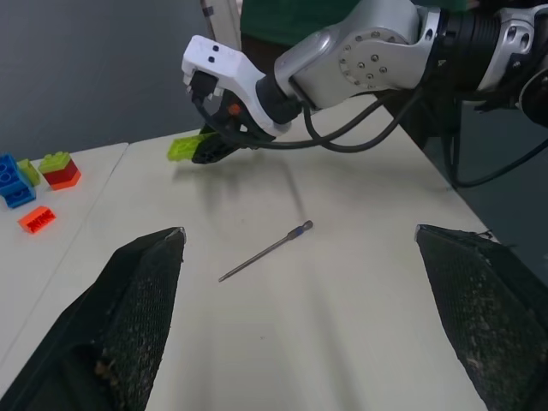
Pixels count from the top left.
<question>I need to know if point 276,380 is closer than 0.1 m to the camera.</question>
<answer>No</answer>
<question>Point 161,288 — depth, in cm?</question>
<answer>8.1 cm</answer>
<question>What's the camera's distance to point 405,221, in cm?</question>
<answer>29.4 cm</answer>
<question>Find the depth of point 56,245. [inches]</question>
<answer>14.6 in</answer>
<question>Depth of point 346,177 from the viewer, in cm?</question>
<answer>35.7 cm</answer>
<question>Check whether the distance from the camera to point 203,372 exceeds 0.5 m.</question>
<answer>No</answer>
